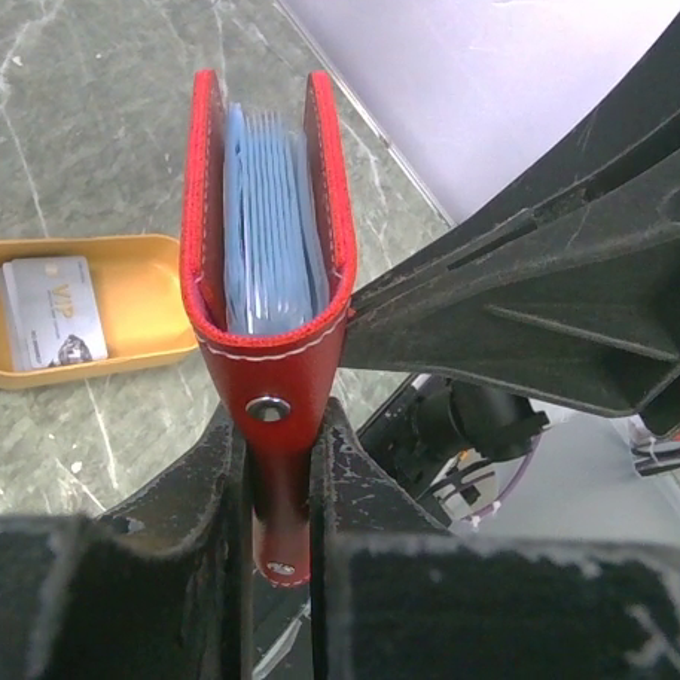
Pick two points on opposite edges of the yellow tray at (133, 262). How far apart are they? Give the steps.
Actual size: about 10.8 cm
Edge pixels: (59, 240), (80, 378)
Apparent size = sqrt((80 - 59)^2 + (378 - 240)^2) = 140 px
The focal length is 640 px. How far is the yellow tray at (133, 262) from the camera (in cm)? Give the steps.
Depth = focal length * actual size / apparent size = 640 * 10.8 / 140 = 49.4 cm
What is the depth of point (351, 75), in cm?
83.3
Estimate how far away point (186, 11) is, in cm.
69.3
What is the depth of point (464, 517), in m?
0.642
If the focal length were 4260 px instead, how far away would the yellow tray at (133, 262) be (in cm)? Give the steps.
Depth = focal length * actual size / apparent size = 4260 * 10.8 / 140 = 328.6 cm
